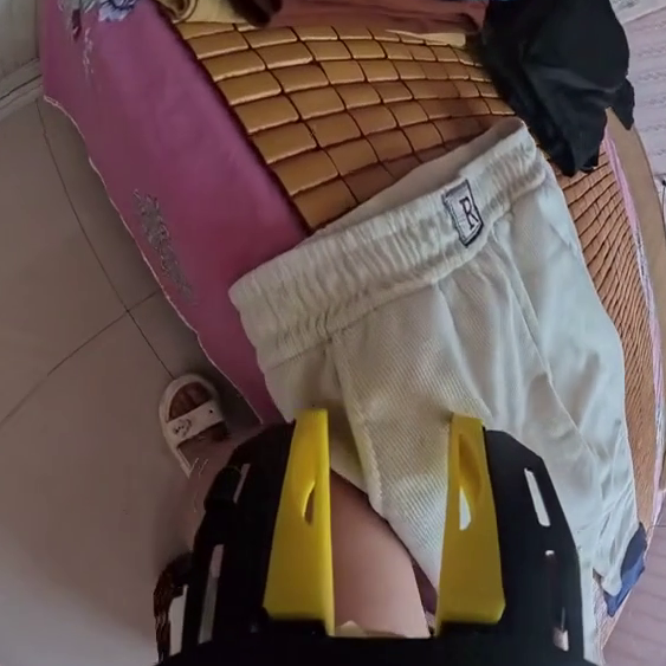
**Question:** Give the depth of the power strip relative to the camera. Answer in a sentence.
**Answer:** I don't see any power strip in this image.

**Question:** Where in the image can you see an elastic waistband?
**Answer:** <375, 288>

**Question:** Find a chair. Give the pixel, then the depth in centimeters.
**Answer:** I can't find the chair in this picture.

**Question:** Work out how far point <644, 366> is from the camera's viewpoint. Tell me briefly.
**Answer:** Close to 51.5 cm.

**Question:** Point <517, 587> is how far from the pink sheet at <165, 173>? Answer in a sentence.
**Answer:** That's roughly 23.0 cm.

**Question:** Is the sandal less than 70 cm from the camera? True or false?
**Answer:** True.

